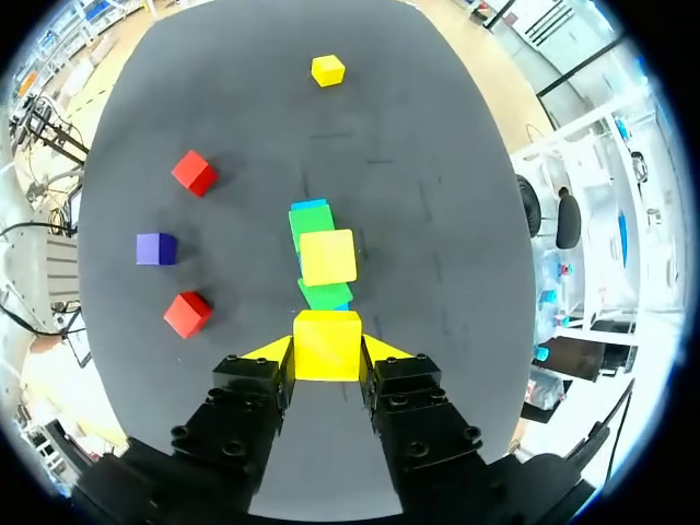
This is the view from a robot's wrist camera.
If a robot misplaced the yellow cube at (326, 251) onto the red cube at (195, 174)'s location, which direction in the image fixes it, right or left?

right

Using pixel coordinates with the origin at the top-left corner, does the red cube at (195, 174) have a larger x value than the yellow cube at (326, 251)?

no

